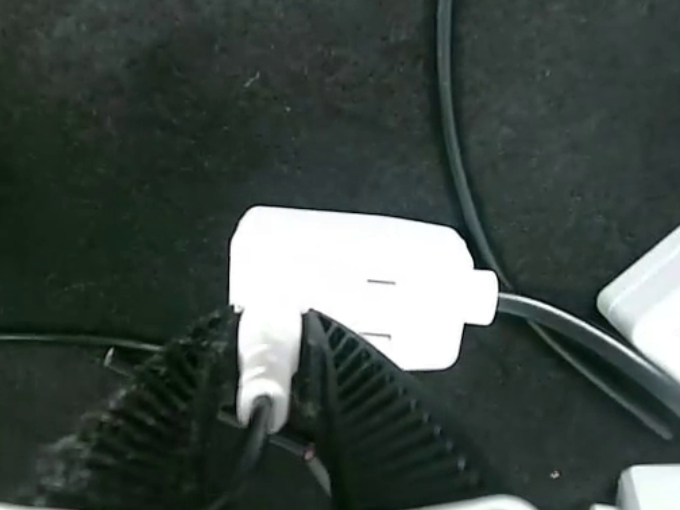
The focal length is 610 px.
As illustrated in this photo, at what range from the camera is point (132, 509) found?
3.13 inches

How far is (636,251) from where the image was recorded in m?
0.137

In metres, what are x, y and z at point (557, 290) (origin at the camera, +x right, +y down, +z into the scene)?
(0.049, 0.008, 0.140)

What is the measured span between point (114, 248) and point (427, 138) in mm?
72

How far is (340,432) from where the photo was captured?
9.7cm

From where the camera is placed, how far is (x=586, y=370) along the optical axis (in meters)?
0.148

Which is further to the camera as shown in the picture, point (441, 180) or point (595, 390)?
point (595, 390)

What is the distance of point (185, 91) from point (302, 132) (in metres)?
0.025

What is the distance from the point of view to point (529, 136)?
0.416 ft

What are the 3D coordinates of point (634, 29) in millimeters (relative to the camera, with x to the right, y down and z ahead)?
(56, -43, 119)

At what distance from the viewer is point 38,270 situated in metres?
0.136

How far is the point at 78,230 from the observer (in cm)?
13.2

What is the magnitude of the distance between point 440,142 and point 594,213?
1.45 inches

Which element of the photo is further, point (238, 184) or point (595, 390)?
point (595, 390)

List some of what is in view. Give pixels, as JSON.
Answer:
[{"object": "plug", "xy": [265, 385]}]

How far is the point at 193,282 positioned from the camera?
138 millimetres

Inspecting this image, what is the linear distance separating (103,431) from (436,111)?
85 millimetres
